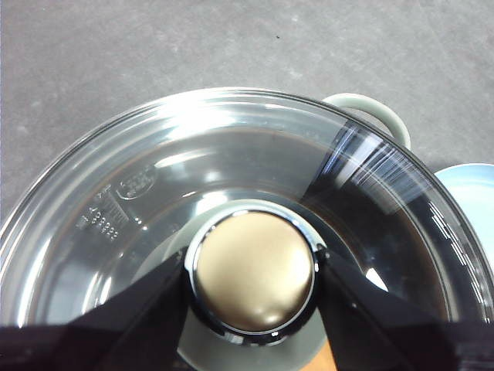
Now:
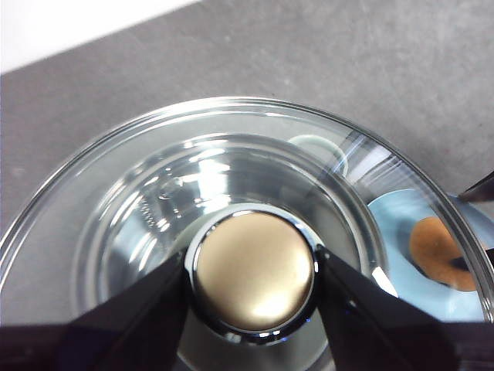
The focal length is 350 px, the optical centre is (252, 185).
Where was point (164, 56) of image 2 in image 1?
out of view
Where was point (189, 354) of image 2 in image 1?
moved
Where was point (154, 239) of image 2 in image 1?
hidden
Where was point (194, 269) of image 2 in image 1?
moved
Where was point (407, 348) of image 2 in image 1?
on the gripper
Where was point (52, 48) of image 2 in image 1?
out of view
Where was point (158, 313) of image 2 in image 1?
on the gripper
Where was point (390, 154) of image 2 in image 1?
moved
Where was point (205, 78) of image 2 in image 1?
[186, 16]
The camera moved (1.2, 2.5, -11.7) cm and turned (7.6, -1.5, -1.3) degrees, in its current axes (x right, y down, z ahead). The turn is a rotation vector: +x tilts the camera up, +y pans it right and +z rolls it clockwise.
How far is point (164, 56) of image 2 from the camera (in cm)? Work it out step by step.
Same point in image 1: out of view, so can't triangulate
Depth ≈ 60.6 cm
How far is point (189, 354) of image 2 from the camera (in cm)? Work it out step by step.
Same point in image 1: it moved, so can't triangulate
Depth ≈ 12.1 cm
